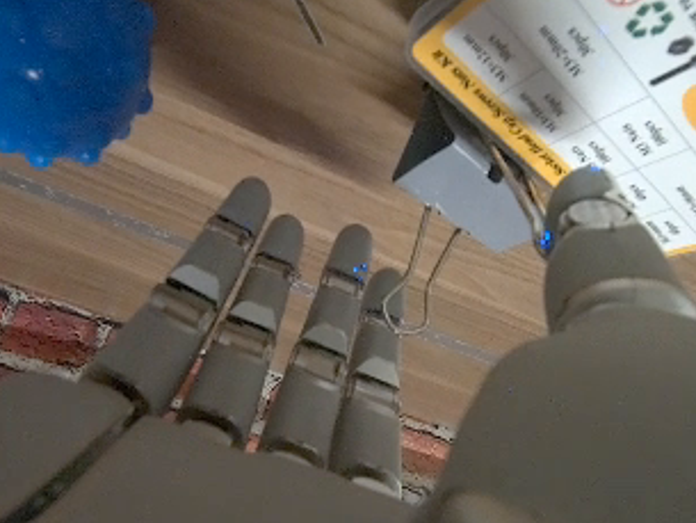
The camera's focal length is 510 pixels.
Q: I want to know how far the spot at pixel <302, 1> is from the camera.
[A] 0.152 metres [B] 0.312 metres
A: [A] 0.152 metres
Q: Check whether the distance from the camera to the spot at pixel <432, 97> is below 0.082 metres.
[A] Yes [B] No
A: [B] No
